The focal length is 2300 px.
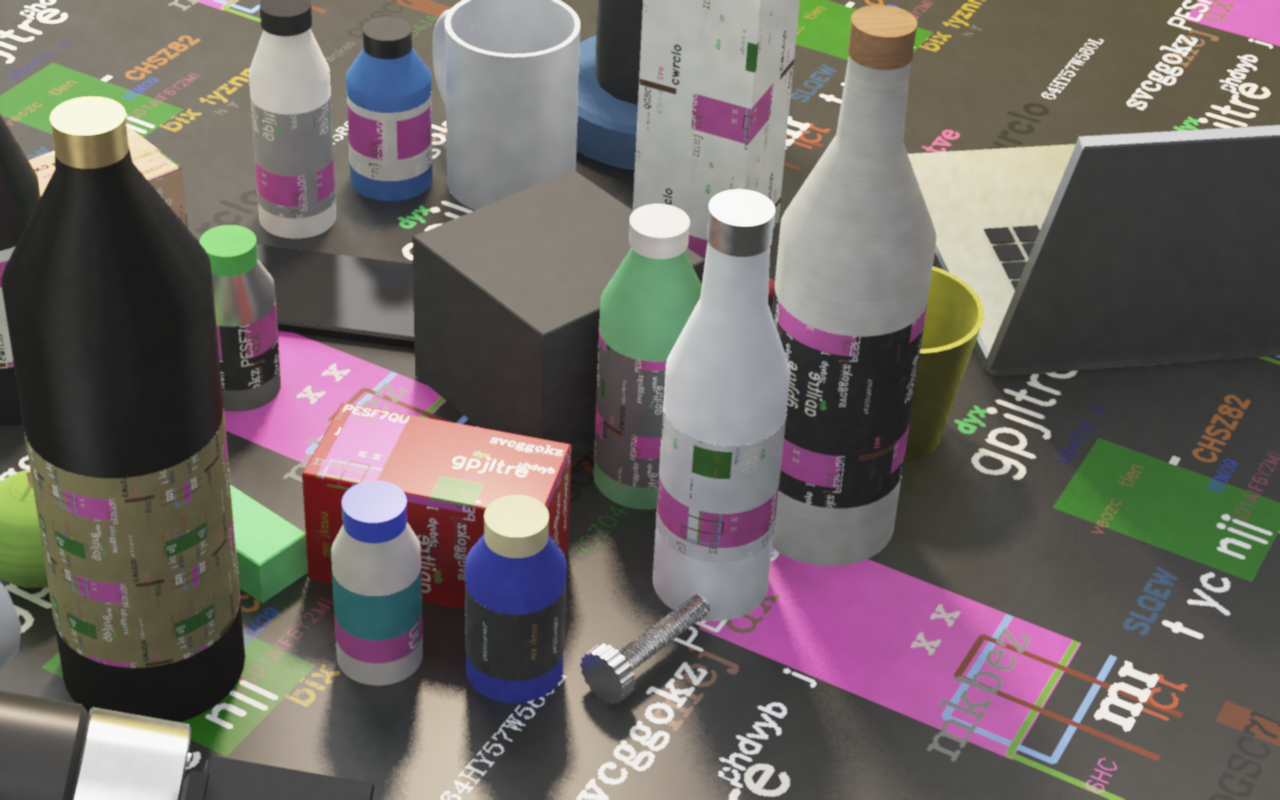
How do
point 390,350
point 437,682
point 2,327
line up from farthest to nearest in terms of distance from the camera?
1. point 390,350
2. point 2,327
3. point 437,682

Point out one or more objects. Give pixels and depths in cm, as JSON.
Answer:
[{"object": "box", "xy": [521, 308], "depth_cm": 120.7}]

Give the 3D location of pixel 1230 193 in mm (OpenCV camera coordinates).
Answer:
(311, -109, 1212)

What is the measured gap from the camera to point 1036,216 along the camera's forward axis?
57.21 inches

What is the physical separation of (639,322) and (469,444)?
4.15 inches

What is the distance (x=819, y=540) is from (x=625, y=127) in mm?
389

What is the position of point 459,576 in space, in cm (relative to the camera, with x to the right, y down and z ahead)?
(-9.0, 8.8, 115.1)

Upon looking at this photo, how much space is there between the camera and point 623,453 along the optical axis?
47.75 inches

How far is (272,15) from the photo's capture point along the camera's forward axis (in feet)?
4.380

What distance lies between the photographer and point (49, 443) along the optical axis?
995mm

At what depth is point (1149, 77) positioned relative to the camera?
1.622 meters

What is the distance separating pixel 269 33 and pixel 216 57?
25.7 cm

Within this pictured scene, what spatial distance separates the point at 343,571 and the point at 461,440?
0.110m

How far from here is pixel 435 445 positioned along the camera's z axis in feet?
3.790

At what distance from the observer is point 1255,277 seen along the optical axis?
4.225 feet

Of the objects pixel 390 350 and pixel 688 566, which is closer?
pixel 688 566

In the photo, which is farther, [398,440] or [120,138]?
[398,440]

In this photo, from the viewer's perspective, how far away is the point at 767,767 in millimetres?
1090
